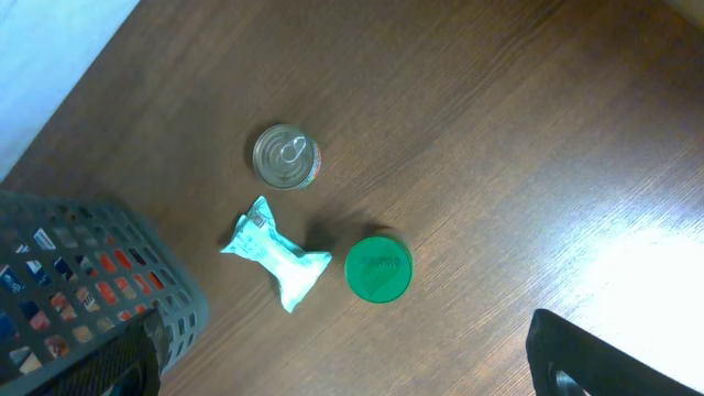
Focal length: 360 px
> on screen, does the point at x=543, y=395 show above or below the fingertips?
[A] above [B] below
[B] below
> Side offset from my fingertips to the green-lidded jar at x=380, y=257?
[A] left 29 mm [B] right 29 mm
[B] right 29 mm
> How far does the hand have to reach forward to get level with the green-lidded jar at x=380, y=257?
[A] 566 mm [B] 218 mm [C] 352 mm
[B] 218 mm
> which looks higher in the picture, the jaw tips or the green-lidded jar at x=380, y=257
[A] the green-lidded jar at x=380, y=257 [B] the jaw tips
[A] the green-lidded jar at x=380, y=257
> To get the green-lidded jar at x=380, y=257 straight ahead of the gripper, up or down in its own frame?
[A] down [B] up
[A] down
